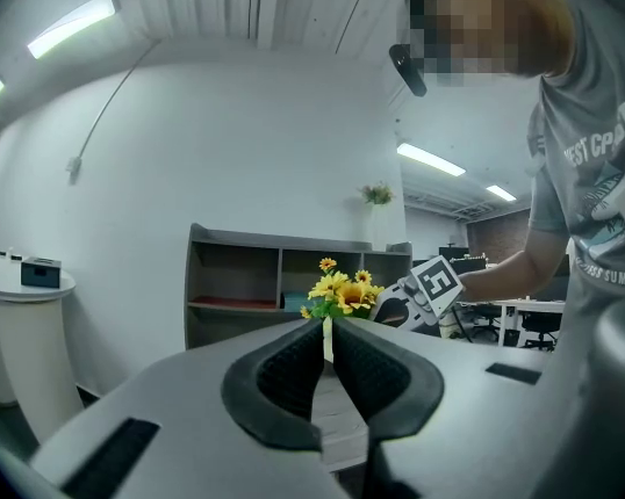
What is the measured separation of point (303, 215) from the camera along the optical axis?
0.65 meters

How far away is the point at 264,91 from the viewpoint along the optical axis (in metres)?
0.62

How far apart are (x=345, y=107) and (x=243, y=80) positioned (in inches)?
20.83

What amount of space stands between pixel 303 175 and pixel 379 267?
483 millimetres

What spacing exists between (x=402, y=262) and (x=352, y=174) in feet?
1.48

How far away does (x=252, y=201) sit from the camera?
1.988ft

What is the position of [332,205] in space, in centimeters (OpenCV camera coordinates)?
(8.0, -17.4, 67.8)

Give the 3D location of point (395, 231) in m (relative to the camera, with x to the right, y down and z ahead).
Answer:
(0.379, -0.079, 0.742)

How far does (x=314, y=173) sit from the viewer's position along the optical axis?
665mm

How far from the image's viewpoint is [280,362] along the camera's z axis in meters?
0.07

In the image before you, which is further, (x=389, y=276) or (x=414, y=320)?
(x=389, y=276)

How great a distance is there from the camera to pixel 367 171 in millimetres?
728

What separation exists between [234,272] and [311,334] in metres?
0.55

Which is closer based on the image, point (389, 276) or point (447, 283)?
point (447, 283)

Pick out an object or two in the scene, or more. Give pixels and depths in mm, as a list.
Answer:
- distant flowers (339, 293): 319 mm

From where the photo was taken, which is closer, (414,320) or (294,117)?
(414,320)

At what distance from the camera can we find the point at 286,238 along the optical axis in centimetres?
62.3

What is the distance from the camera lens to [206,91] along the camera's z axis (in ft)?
1.82
